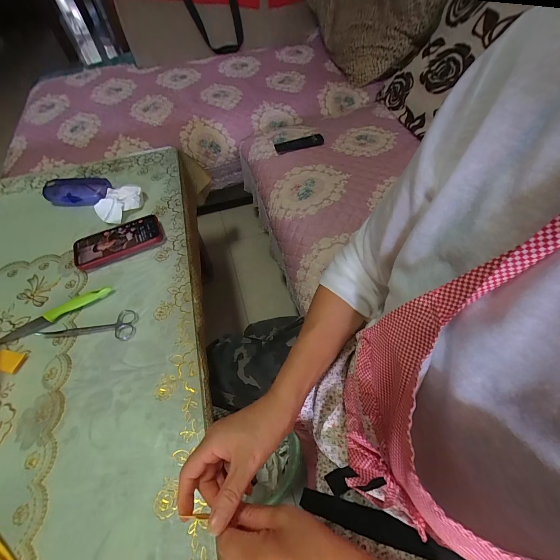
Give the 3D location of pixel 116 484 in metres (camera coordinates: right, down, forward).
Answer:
(-0.202, 0.252, 0.349)

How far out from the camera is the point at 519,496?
0.168 meters

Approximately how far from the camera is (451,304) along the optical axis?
198mm

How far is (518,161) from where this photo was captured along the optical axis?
0.549ft

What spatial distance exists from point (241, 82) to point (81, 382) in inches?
50.70

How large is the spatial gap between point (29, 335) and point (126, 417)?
0.782ft

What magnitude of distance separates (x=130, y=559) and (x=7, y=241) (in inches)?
25.21

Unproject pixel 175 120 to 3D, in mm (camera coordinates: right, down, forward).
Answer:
(-391, -594, 1059)

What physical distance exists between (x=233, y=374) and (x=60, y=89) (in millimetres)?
1512

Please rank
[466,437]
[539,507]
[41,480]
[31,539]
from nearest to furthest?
[539,507], [466,437], [31,539], [41,480]

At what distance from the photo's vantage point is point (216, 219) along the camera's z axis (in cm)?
129.7

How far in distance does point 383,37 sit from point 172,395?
5.394 ft

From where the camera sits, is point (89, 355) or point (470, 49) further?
point (470, 49)

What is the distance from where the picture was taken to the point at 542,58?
15.3cm

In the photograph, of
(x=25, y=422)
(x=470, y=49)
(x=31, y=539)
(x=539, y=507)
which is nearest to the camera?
(x=539, y=507)

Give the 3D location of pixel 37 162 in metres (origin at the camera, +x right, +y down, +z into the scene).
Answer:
(-0.866, -0.419, 1.012)

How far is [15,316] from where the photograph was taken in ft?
1.632

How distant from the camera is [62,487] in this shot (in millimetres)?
350

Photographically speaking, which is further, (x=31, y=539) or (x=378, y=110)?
(x=378, y=110)

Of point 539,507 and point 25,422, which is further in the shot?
point 25,422

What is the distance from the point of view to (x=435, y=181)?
0.208 m

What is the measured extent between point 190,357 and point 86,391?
0.153 m

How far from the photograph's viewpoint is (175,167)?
72.0cm
